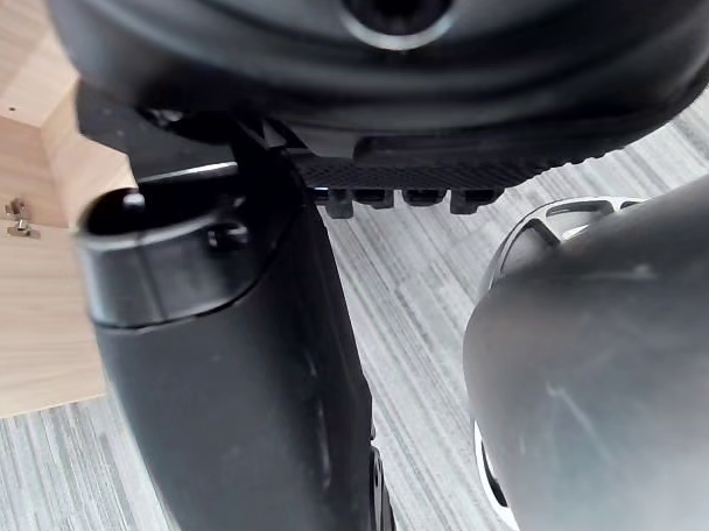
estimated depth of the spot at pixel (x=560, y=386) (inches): 4.6
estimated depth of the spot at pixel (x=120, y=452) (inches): 32.8
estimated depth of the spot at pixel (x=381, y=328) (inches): 22.8
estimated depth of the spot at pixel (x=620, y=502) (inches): 3.7
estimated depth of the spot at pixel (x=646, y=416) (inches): 3.5
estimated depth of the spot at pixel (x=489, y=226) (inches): 20.5
